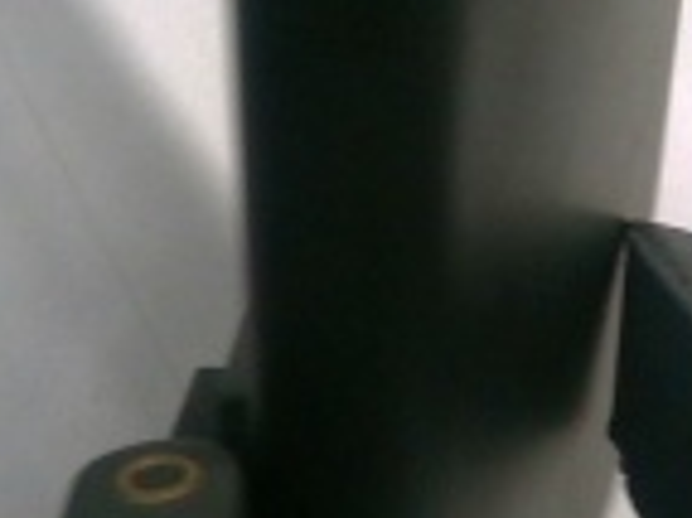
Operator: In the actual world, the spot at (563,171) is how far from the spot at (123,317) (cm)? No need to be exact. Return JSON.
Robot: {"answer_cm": 10}
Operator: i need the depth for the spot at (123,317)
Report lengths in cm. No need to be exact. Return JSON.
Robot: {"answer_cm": 17}
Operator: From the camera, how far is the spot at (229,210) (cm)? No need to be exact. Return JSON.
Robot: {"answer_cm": 18}
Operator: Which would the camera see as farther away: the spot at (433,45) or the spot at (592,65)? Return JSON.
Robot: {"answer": "spot at (592,65)"}
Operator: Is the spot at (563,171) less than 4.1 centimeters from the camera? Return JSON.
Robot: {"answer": false}
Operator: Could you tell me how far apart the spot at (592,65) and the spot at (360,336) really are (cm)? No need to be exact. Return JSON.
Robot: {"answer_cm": 4}
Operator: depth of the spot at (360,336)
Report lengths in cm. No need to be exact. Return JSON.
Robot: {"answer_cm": 7}
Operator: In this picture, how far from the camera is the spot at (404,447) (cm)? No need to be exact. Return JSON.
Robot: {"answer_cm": 7}
